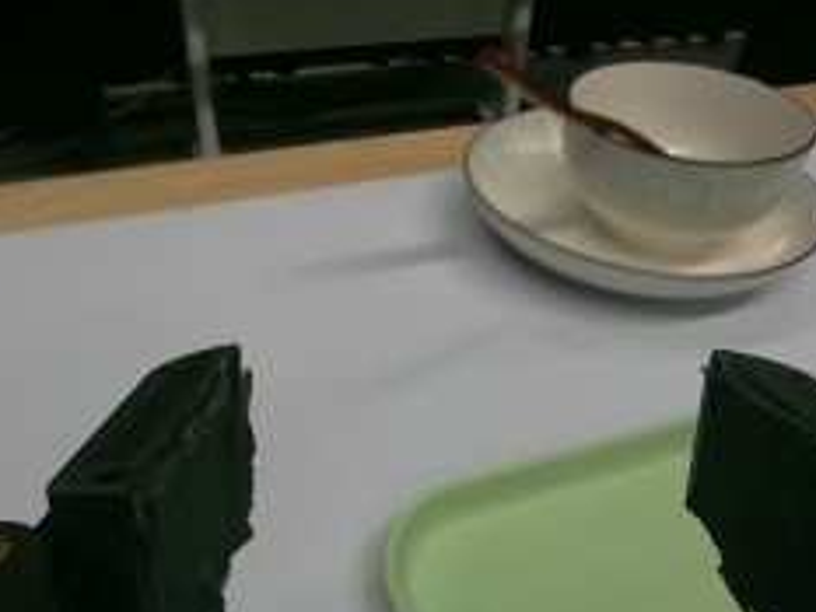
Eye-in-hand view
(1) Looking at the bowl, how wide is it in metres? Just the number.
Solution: 0.103
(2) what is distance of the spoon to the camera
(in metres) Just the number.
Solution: 0.328
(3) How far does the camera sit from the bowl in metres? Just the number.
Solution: 0.327
